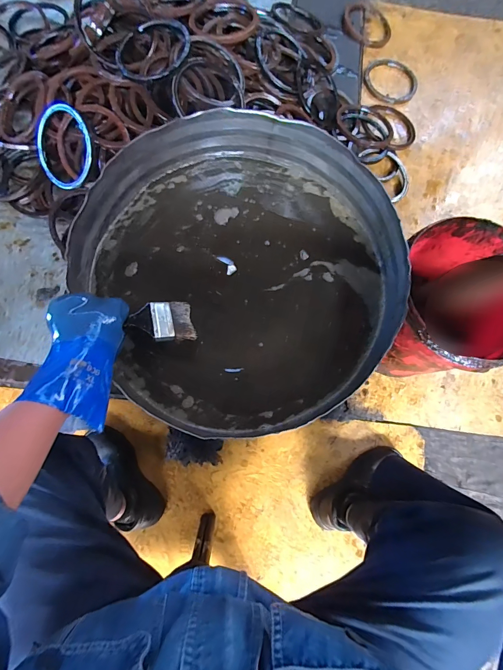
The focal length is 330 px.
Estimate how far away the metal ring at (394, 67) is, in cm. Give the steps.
Edges: (362, 82), (417, 82)
Physical size ≈ 20.7 cm
Apparent size = 417 − 362 = 55 px
Depth = focal length × physical size ÷ apparent size = 330 × 20.7 ÷ 55 = 124.2 cm
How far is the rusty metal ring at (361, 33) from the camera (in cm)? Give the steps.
Edges: (342, 25), (390, 26)
Physical size ≈ 18.9 cm
Apparent size = √((390 − 342)² + (26 − 25)²) = 48 px
Depth = focal length × physical size ÷ apparent size = 330 × 18.9 ÷ 48 = 129.9 cm
